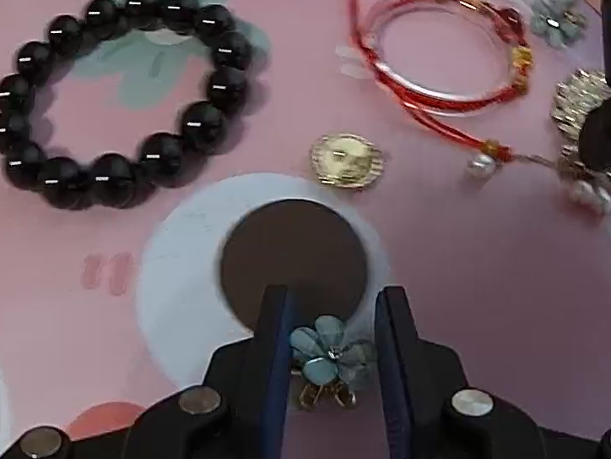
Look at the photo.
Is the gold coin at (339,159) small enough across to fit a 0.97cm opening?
No.
